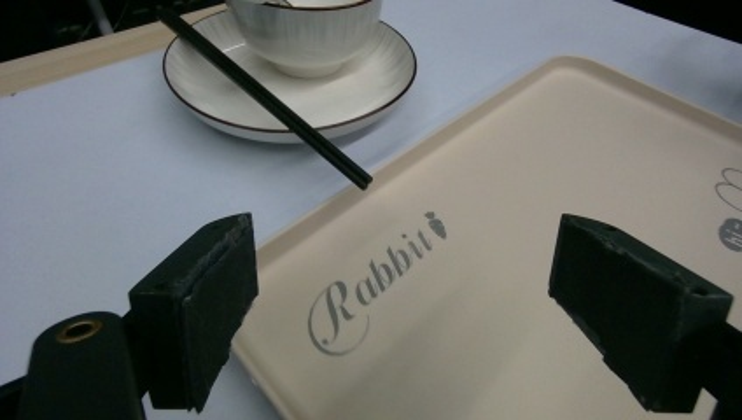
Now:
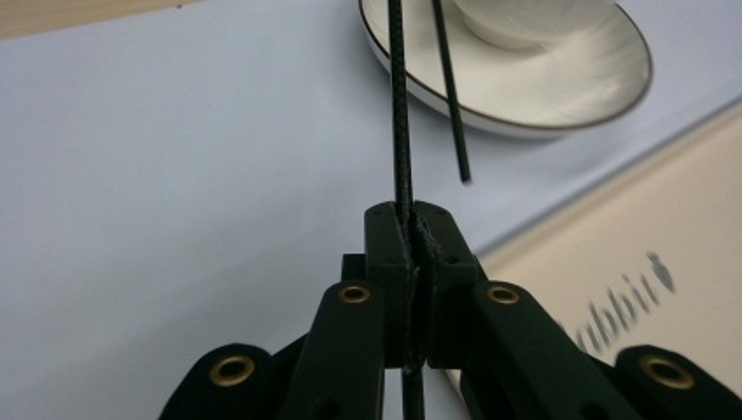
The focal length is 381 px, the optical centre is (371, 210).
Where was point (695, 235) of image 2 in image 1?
[468, 191]
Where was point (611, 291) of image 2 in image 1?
[390, 248]
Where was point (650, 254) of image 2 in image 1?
[427, 213]
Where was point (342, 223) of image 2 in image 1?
[152, 237]
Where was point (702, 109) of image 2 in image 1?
[486, 96]
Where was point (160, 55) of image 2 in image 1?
out of view
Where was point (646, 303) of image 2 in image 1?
[420, 251]
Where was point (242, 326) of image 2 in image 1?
hidden
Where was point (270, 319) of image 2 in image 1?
hidden
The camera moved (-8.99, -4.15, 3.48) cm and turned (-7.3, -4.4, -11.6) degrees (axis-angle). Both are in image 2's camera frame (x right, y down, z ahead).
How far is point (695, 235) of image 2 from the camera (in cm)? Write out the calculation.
In image 1: (468, 191)
Lens distortion: small
Without the rotation = (468, 191) rotated by (7.3, 4.4, 11.6) degrees = (508, 165)
Shift in x = 508 - 695 = -187 px
Pixels from centre = 508 - 371 = 137 px
Depth = (focal length * move right - pixels from centre * move ahead) / shift = (381 * (-8.99) - 137 * 3.48) / (-187) = (-3425.19 - 476.76) / (-187) = -3901.95 / (-187) = 20.9 cm
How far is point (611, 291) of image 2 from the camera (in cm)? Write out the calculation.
In image 1: (390, 248)
Lens distortion: small
Without the rotation = (390, 248) rotated by (7.3, 4.4, 11.6) degrees = (416, 206)
Shift in x = 416 - 611 = -195 px
Pixels from centre = 416 - 371 = 45 px
Depth = (focal length * move right - pixels from centre * move ahead) / shift = (381 * (-8.99) - 45 * 3.48) / (-195) = (-3425.19 - 156.6) / (-195) = -3581.79 / (-195) = 18.4 cm
